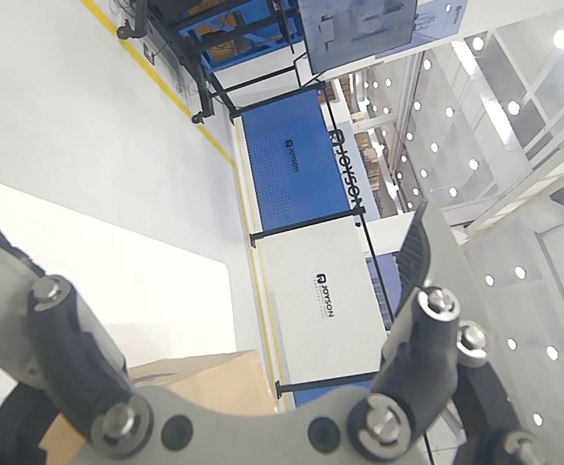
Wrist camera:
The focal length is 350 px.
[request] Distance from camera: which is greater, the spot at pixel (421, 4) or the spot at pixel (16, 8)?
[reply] the spot at pixel (421, 4)
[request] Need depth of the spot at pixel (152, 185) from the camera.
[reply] 1.85 meters
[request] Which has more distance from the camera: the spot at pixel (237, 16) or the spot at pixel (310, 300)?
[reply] the spot at pixel (310, 300)
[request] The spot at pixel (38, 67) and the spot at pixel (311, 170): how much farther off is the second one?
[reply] 2.35 meters
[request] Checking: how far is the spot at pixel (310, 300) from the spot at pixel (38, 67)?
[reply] 2.70 meters
